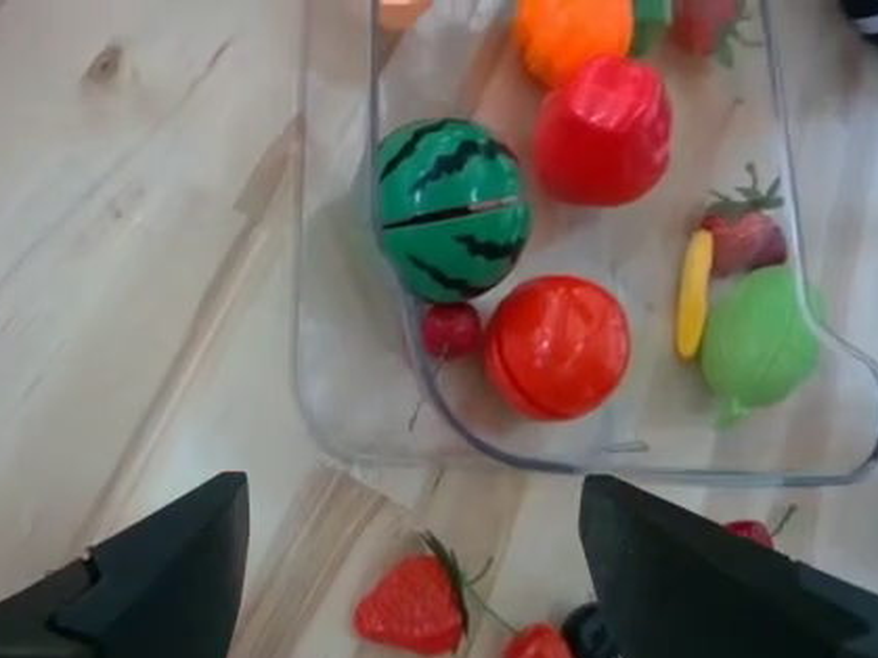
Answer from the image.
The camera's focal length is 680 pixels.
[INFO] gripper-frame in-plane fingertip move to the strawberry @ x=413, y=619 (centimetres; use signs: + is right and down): 0.8, 9.1
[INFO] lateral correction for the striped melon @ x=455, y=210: right
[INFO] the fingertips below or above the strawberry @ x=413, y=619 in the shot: above
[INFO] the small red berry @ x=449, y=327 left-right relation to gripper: right
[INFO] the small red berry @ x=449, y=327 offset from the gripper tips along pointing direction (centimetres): 14.6
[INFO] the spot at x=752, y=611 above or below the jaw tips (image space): below
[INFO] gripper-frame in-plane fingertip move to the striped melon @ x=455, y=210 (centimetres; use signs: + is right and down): 2.1, -3.4
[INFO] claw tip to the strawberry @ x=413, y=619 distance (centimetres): 12.4
